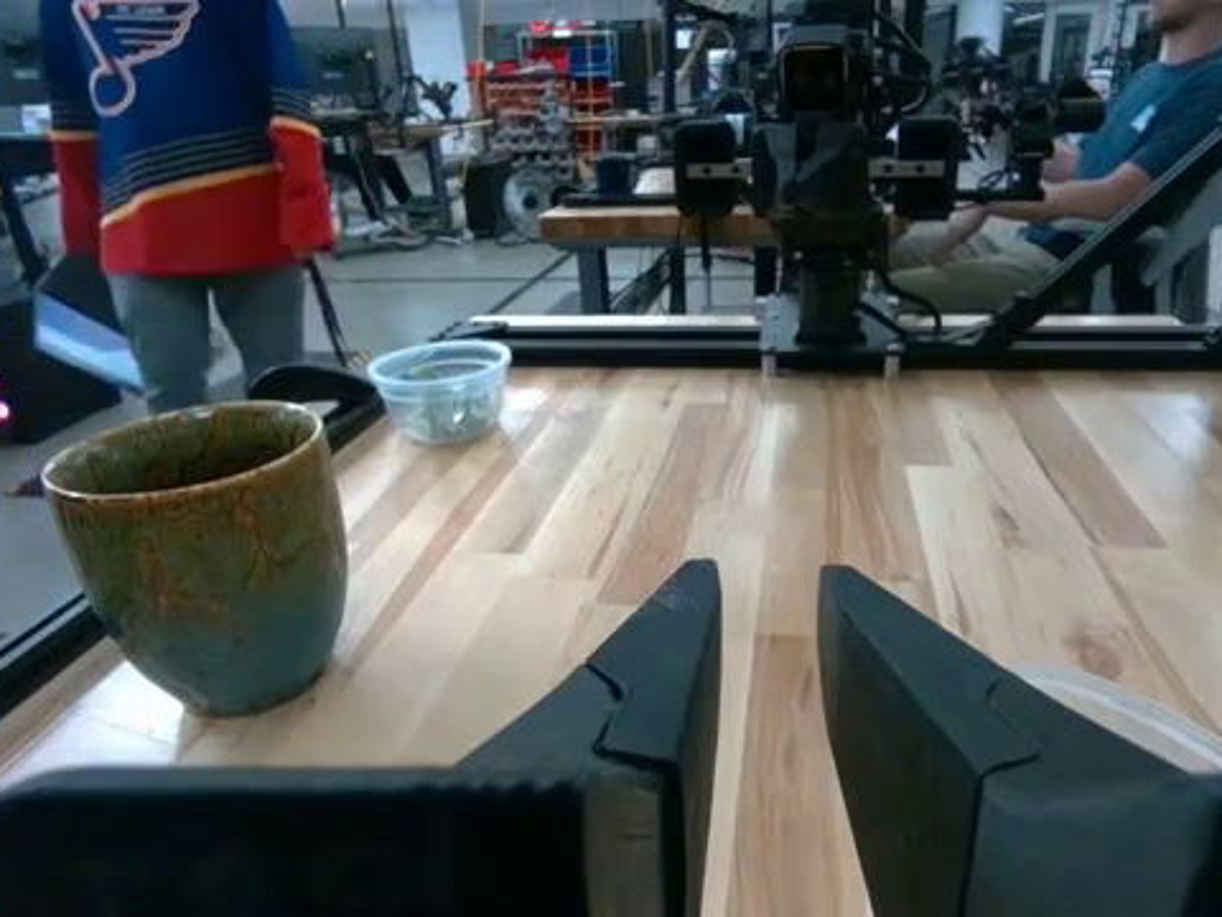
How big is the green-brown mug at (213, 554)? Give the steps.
True size ≈ 13.4 cm
Edge pixels: (171, 414), (260, 709)
Apparent size = √((260 - 171)² + (709 - 414)²) = 308 px
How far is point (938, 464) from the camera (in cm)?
55.0
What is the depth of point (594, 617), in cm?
40.9
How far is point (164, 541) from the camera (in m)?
0.291
